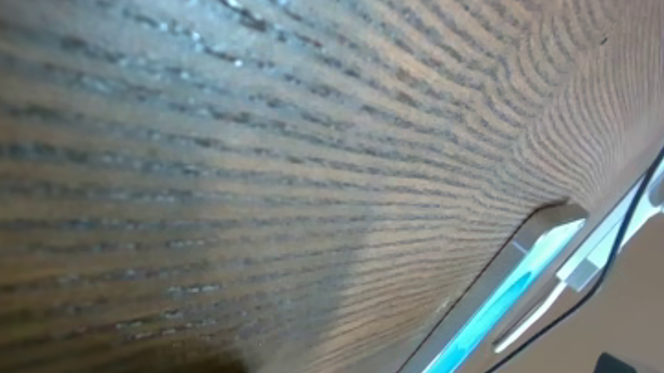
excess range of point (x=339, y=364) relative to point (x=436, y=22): 3.0 in
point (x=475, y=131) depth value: 3.7 in
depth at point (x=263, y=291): 2.9 in
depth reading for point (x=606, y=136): 7.9 in
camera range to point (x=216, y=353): 3.0 in
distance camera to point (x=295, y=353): 4.0 in
